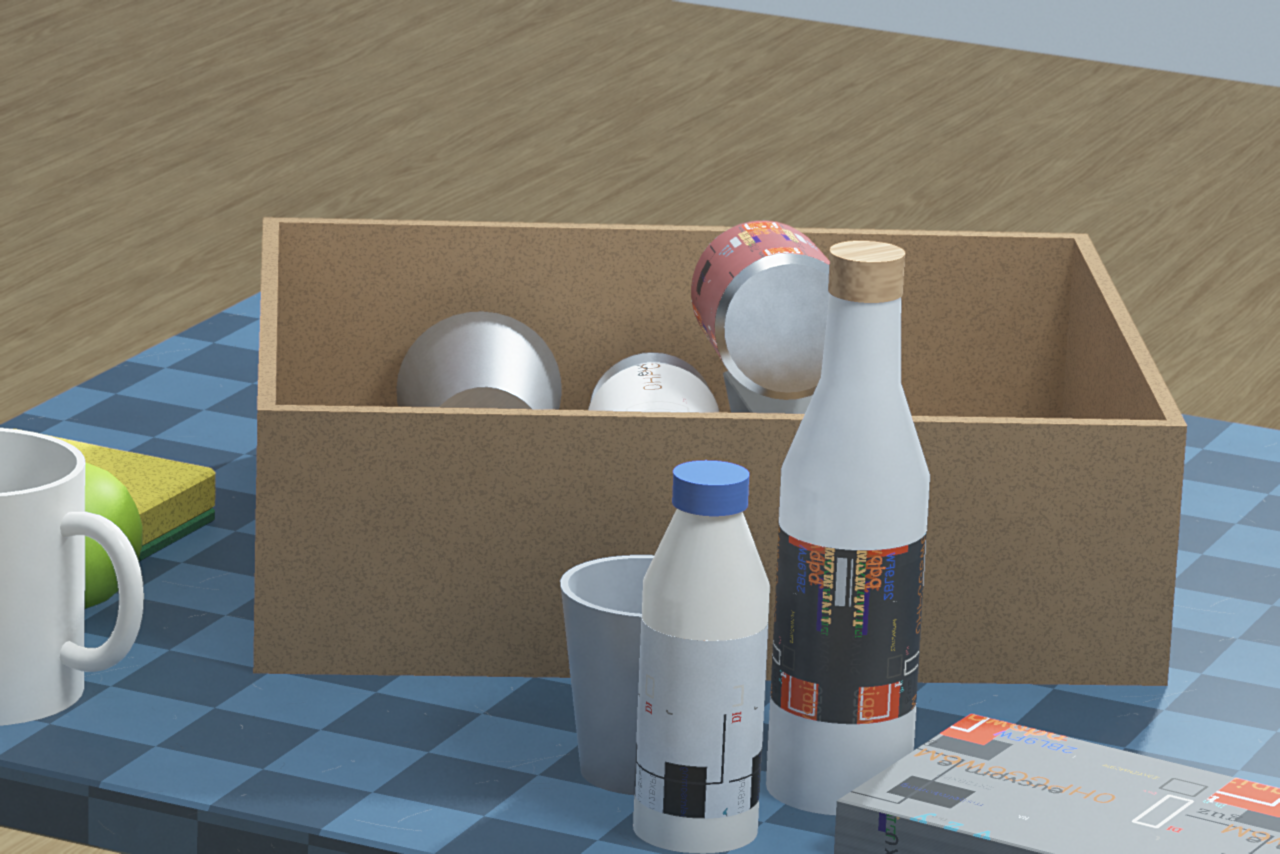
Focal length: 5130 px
**Question:** What distance separates the can at 765,307 from the camera?
**Answer:** 228 cm

**Question:** Estimate depth: point 665,452.
**Answer:** 220 cm

**Question:** how far away is the mug at 52,578 from the bottle at 702,670
**Answer:** 30 cm

**Question:** how far behind the mug at 52,578, depth-wise, is point 980,215?
**Answer:** 399 cm

